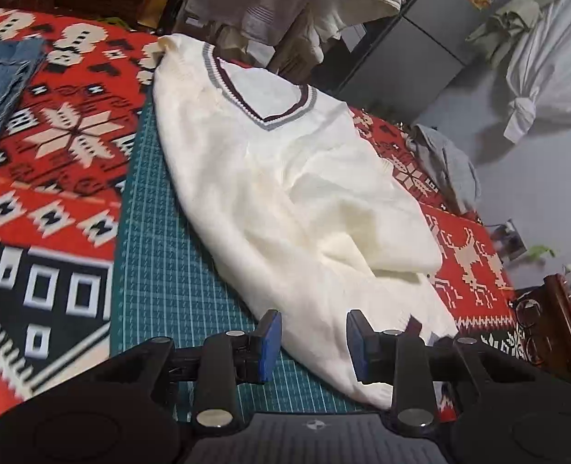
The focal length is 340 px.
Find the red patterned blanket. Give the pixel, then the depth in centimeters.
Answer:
(56, 139), 25.7 centimeters

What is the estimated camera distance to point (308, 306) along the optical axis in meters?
0.260

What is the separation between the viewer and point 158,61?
0.399m

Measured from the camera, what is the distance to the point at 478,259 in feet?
1.708

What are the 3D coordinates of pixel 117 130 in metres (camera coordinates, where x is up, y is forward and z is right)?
(0.101, 0.301, -0.170)

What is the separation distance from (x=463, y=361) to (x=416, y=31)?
1.721 metres

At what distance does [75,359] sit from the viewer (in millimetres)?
180

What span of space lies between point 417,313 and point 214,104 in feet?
1.113

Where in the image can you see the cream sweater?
(299, 194)

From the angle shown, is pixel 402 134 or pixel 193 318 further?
pixel 402 134

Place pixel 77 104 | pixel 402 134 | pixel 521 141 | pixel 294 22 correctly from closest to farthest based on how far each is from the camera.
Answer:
pixel 77 104 < pixel 402 134 < pixel 294 22 < pixel 521 141

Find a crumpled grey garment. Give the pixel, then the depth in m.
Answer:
(450, 167), 0.562 m

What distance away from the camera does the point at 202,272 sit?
26.7cm

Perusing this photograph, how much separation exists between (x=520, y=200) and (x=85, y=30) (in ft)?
5.308

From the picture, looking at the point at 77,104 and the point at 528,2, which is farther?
the point at 528,2

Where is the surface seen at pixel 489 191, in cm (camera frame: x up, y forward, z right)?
(20.2, 142.2, 97.3)

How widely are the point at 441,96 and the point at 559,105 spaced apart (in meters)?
0.810

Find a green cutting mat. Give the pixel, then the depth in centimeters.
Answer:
(156, 250), 25.6 centimeters

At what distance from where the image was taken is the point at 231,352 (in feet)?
0.296

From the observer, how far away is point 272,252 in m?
0.272

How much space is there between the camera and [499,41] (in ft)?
3.978
